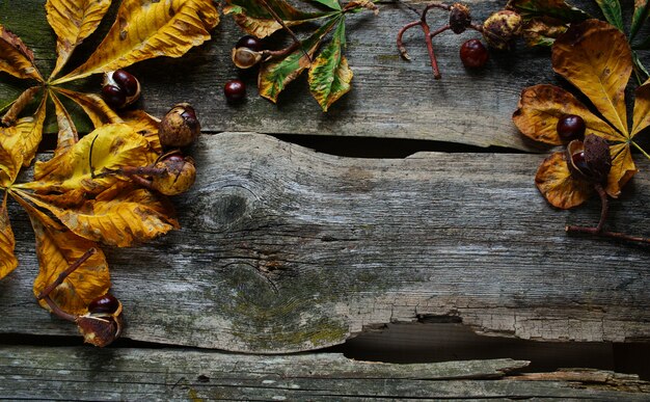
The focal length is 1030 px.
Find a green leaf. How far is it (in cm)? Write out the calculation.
Pixel: (331, 71)
Opposite edges: (323, 110), (342, 18)
Span in the image = sqrt((342 - 323)**2 + (110 - 18)**2) = 94 px
True span ~ 9.2 cm
Depth = focal length * true span / span in the image = 1030 * 9.2 / 94 = 100.8 cm
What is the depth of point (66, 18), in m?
0.999
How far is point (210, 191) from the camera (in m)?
1.005
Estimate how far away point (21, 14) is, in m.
1.035
